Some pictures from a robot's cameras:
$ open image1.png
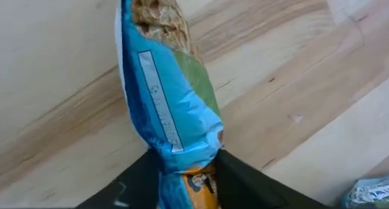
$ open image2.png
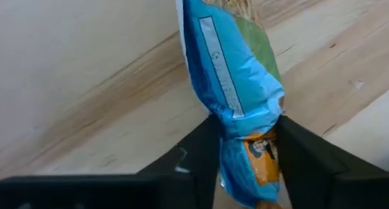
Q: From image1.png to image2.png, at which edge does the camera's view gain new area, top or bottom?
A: bottom
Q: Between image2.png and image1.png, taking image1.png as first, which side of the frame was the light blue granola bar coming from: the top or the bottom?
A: the bottom
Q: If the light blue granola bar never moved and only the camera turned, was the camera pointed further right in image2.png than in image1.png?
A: no
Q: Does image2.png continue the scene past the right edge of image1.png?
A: no
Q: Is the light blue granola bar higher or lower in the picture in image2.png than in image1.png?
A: higher
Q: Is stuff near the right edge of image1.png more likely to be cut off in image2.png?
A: yes
